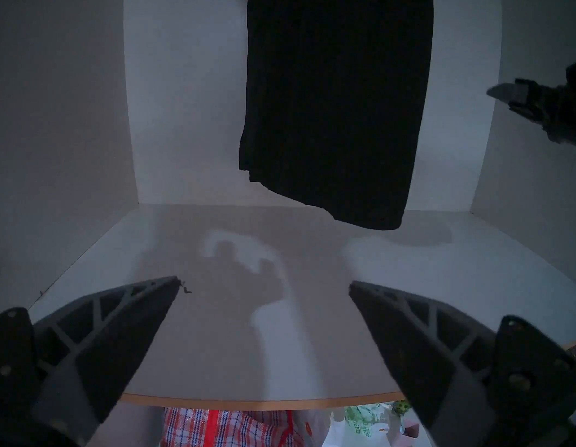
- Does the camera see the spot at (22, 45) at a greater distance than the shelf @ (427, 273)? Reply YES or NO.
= NO
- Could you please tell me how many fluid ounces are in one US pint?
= 16 US fluid ounces
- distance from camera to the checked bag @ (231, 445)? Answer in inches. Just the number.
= 27.0
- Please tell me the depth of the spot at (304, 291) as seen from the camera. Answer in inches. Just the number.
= 15.9
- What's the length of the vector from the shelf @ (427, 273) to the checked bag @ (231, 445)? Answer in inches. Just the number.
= 27.9
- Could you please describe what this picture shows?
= A robot gripper's dark jaws reach towards a black piece of fabric hanging inside a pale cabinet or closet, with a checked red and blue item and other things visible below the wood-edged shelf.
